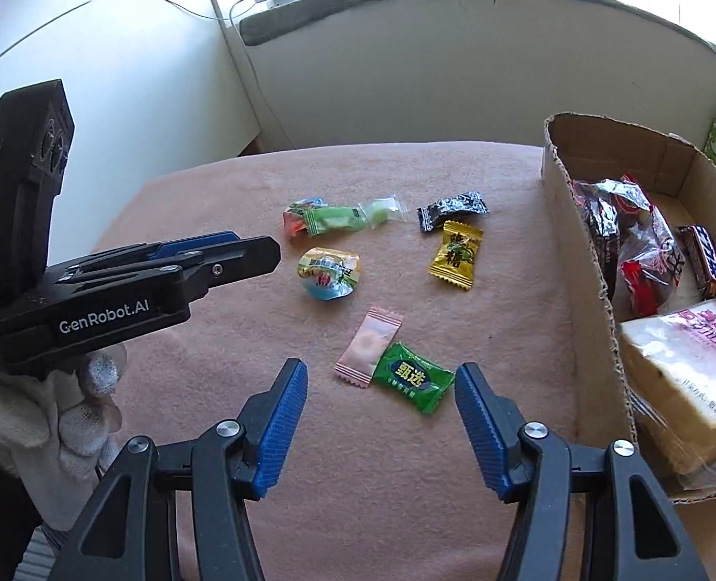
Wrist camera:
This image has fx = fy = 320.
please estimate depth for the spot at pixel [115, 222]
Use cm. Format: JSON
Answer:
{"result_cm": 39.3}
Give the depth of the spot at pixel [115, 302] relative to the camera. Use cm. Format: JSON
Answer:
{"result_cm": 7.8}
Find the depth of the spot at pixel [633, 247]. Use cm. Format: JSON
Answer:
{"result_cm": 13.8}
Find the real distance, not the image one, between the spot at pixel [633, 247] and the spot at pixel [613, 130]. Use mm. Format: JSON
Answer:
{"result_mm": 118}
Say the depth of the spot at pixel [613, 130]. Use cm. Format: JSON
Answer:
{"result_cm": 17.2}
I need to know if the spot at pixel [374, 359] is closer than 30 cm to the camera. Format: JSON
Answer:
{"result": true}
